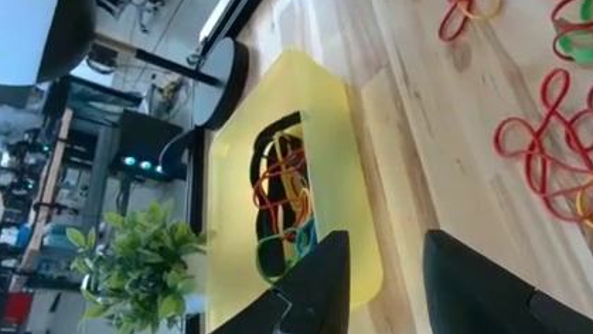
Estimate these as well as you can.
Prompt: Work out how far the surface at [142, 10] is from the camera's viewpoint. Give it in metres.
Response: 5.203

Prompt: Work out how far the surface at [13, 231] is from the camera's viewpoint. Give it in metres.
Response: 3.757

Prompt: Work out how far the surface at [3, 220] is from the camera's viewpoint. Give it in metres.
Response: 3.777

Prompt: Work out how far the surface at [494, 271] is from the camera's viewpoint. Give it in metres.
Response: 0.078

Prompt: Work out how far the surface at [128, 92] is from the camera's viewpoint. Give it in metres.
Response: 4.593

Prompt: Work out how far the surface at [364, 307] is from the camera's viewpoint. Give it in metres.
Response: 0.352

